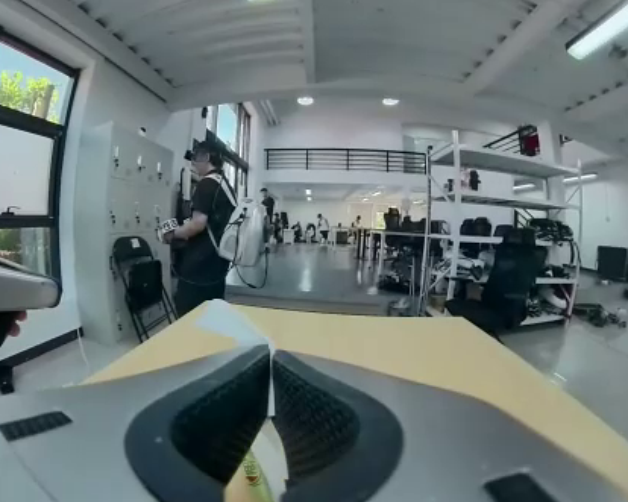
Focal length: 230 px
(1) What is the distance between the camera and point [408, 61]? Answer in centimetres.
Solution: It's roughly 191.0 centimetres from the lens.
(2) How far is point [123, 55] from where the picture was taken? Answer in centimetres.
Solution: Somewhere near 129.5 centimetres.
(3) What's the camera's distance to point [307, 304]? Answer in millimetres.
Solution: About 2427 millimetres from the camera.
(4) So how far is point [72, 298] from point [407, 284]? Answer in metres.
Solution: Around 3.401 metres, point to point.
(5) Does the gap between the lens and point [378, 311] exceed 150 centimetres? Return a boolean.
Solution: True
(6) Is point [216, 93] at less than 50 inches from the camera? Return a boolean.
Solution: False
